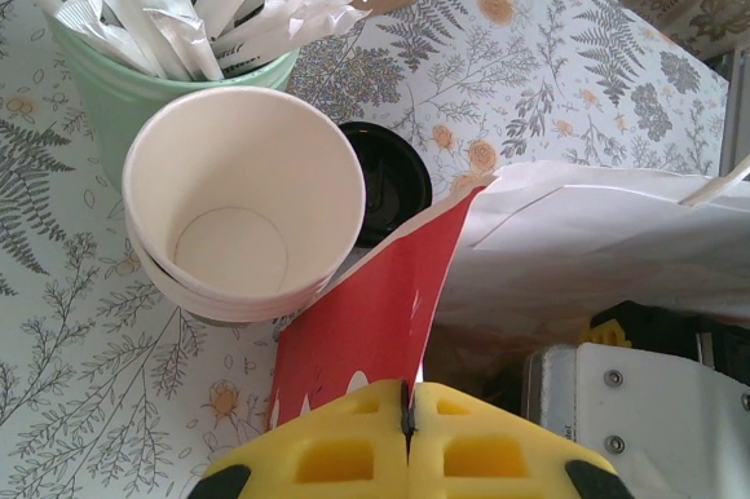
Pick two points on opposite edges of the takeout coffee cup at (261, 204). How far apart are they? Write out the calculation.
True size ≈ 8.7 cm
Edge pixels: (124, 204), (364, 204)
Size in pixels = 364 - 124 = 240 px
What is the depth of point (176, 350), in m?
0.303
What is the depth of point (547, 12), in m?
0.536
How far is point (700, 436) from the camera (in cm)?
15.8
